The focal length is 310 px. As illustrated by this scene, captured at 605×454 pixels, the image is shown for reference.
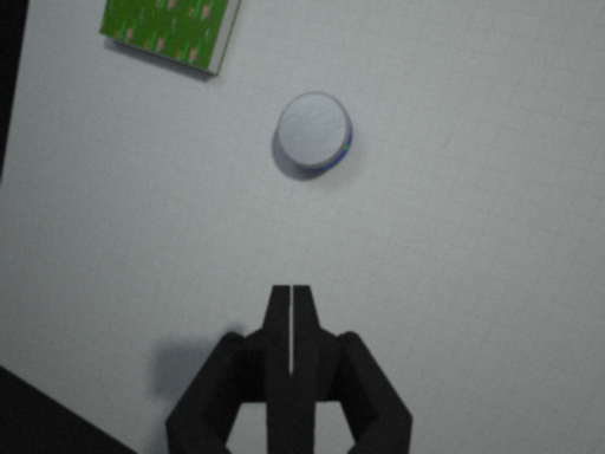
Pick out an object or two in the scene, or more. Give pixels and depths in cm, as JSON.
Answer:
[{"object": "book", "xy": [174, 28], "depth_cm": 39.6}, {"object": "can", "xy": [314, 131], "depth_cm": 34.5}]

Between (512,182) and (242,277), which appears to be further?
(242,277)

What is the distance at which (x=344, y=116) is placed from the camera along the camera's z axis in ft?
1.100

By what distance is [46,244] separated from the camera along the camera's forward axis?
20.37 inches

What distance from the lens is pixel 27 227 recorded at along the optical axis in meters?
0.527

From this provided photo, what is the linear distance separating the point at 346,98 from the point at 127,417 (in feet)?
1.905

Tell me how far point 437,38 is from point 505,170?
160 mm

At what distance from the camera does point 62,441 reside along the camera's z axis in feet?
4.752

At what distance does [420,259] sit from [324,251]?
0.113 metres

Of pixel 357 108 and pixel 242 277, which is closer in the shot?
pixel 357 108

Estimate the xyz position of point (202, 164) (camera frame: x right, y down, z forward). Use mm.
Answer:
(-137, -85, 426)

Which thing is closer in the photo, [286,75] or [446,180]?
[446,180]

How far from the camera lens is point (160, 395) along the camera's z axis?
0.475 meters

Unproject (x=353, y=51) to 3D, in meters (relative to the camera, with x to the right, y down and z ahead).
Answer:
(0.060, -0.205, 0.361)

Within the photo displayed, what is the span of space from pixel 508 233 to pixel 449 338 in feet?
0.439

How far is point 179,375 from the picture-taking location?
462 mm

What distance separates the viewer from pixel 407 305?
365mm

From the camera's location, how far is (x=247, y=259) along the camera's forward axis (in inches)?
16.45
